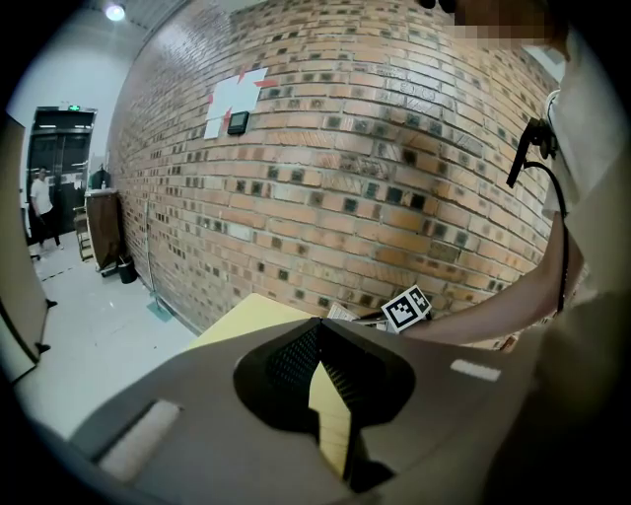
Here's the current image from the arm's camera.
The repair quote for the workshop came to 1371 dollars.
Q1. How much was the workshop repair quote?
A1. The repair quote was 1371 dollars.

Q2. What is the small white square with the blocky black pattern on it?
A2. It looks like a printed fiducial marker, the kind cameras use for tracking.

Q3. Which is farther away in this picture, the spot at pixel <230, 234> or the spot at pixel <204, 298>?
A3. spot at pixel <204, 298>

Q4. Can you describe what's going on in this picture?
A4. A wide-angle view from a gripper shows an indoor space with a patterned brick wall and a pale yellow surface beside it. Someone stands close by on the right with an arm reaching toward the wall side, where a black-and-white marker can be seen. In the distance on the left, another person in a light top is near a dark doorway.

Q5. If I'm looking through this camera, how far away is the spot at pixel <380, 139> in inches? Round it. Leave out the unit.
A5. 14

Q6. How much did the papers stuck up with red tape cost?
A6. Can't tell from the photo.

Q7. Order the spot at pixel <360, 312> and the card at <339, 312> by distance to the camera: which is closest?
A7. card at <339, 312>

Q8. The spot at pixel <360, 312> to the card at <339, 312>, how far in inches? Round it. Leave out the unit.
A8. 5

